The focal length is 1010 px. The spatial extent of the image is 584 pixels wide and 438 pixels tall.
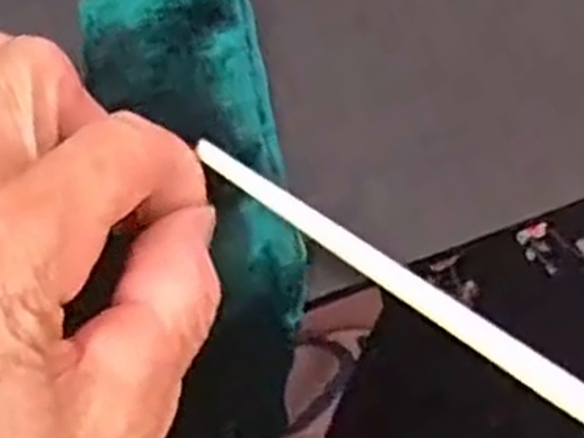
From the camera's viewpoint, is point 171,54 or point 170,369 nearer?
point 170,369

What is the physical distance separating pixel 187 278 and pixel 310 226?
3.8cm

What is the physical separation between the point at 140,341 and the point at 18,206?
1.42 inches

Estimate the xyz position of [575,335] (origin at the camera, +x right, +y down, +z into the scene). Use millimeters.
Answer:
(132, 54, 483)

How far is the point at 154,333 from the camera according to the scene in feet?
0.63

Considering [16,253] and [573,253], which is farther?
[573,253]

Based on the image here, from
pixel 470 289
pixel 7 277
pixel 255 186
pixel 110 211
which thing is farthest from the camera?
pixel 470 289

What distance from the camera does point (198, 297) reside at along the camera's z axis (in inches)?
7.99

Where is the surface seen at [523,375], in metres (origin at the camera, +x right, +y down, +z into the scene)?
(0.053, 0.036, 0.234)

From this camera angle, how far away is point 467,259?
0.50 metres

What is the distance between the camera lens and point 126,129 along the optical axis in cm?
19.7

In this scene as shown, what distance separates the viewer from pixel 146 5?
0.782 ft

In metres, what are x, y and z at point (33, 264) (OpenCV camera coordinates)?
(-0.044, 0.008, 0.168)

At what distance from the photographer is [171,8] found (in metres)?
0.24

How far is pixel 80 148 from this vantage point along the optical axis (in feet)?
0.62

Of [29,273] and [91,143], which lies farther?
[91,143]

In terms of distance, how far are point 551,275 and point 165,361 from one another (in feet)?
1.05

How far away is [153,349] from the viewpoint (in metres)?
0.19

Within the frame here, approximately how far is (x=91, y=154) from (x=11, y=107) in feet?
0.07

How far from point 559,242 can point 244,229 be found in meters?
0.29

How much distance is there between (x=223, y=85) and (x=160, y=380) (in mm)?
78

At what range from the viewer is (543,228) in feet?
1.59

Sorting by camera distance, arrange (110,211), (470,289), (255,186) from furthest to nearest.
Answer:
1. (470,289)
2. (255,186)
3. (110,211)
